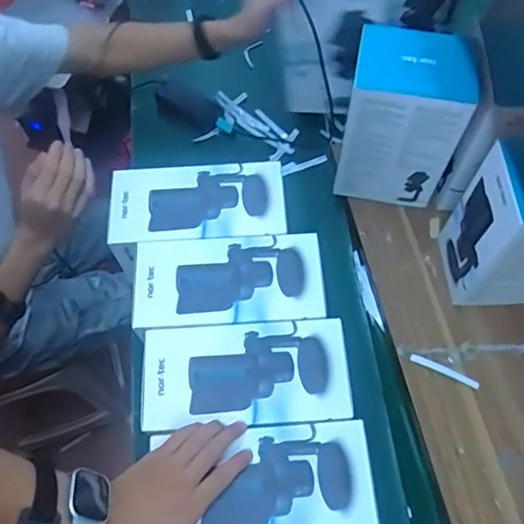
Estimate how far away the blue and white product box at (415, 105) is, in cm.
74.5
